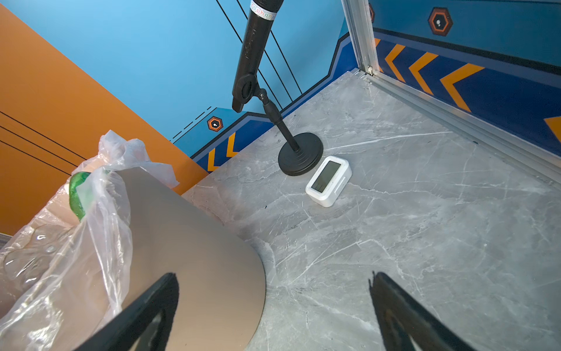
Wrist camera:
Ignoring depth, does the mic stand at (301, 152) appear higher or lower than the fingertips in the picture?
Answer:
higher
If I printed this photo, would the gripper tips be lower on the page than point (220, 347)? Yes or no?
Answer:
no
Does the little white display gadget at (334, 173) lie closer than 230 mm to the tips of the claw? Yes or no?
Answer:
no
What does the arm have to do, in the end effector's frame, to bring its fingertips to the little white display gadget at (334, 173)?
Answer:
right by 116 mm, down by 83 mm, forward by 262 mm
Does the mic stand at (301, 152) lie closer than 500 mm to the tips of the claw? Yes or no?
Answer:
yes
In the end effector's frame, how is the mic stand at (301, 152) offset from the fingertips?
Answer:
right by 68 mm, down by 86 mm, forward by 365 mm
